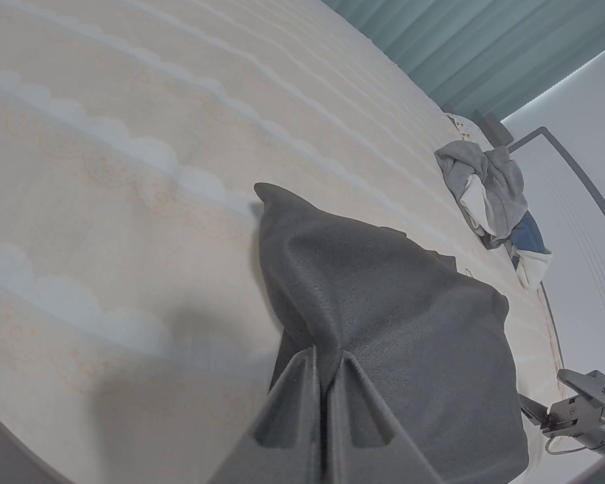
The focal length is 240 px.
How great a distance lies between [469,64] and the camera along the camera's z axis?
3.362 ft

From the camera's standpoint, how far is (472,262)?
1.008ft

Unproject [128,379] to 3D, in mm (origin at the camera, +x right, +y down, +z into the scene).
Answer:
(-62, 48, 68)

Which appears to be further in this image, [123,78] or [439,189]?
[439,189]

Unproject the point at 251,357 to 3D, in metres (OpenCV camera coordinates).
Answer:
(-0.022, 0.049, 0.097)

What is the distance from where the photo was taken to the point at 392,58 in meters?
1.13

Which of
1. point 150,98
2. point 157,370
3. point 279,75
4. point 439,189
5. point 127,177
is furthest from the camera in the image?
point 439,189

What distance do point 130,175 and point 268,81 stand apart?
0.16 metres

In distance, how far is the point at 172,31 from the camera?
147 mm

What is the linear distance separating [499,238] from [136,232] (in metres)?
0.50

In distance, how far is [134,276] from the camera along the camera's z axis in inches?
3.29

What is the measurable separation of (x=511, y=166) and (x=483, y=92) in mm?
1364

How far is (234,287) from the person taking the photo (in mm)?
106

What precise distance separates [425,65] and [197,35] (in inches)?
60.38

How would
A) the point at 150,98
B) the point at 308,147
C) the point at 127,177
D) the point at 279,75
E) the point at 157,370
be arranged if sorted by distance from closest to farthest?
1. the point at 157,370
2. the point at 127,177
3. the point at 150,98
4. the point at 308,147
5. the point at 279,75

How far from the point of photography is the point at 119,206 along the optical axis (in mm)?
89

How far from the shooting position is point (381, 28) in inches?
39.19

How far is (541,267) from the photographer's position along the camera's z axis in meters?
0.47

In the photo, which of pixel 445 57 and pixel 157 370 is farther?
pixel 445 57

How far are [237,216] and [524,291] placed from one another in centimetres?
80.1

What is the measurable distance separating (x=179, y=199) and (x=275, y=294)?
64 mm

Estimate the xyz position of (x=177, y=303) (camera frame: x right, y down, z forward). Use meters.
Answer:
(-0.050, 0.025, 0.089)

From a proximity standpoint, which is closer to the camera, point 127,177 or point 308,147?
point 127,177
